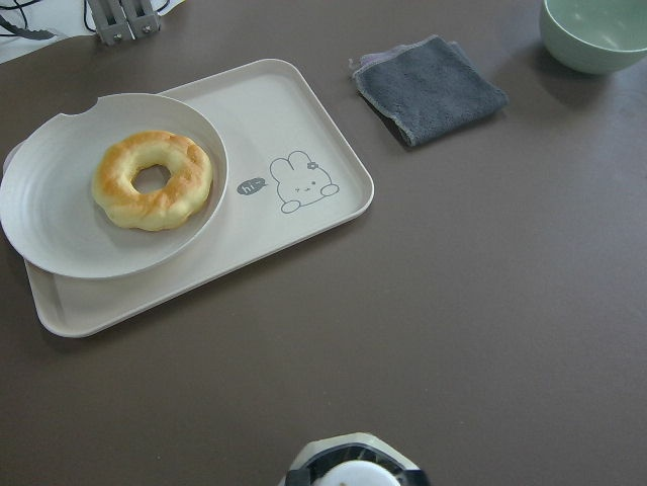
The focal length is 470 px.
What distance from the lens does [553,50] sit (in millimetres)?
525

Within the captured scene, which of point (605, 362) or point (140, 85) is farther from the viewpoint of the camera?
point (140, 85)

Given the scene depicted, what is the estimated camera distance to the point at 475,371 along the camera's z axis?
37.5 cm

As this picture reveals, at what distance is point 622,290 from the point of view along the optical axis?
41.1cm

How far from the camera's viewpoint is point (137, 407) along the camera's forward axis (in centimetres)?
35.6

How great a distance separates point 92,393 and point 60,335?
0.175ft

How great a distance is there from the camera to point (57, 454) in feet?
1.113

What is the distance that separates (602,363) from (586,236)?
119mm

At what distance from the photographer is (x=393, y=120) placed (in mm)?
480

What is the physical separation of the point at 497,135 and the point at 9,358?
1.605 ft

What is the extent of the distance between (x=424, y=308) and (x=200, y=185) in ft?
0.728

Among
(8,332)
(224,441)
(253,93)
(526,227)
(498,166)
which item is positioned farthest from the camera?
(253,93)

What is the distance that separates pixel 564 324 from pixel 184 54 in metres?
0.477

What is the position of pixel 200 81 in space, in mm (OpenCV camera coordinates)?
(-132, -175, 502)

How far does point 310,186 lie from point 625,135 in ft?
1.104

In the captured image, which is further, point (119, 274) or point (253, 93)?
point (253, 93)

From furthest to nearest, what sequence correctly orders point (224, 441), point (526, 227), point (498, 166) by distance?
point (498, 166), point (526, 227), point (224, 441)

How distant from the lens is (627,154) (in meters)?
0.479

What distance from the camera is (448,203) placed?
448 mm

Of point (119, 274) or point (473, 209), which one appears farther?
point (473, 209)

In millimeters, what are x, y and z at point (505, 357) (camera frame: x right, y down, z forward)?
(147, 91, 381)

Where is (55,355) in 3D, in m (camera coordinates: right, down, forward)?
(-0.213, 0.087, 0.372)

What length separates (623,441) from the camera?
1.158 feet
